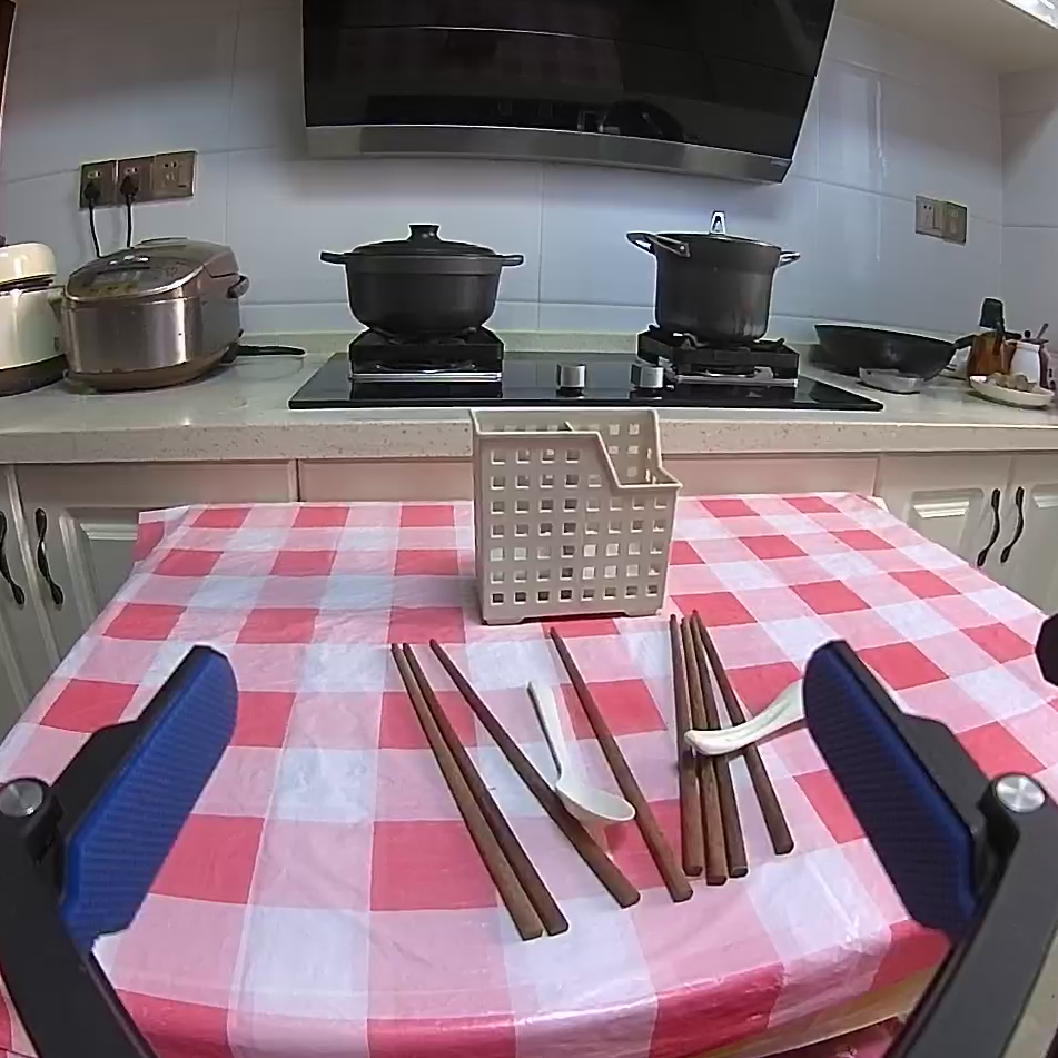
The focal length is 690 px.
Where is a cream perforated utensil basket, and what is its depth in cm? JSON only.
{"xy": [576, 497], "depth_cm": 48.3}
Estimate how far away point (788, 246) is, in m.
1.35
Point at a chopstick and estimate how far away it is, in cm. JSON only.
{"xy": [576, 834], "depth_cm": 29.9}
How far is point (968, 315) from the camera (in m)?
1.45
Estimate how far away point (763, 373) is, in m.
1.03
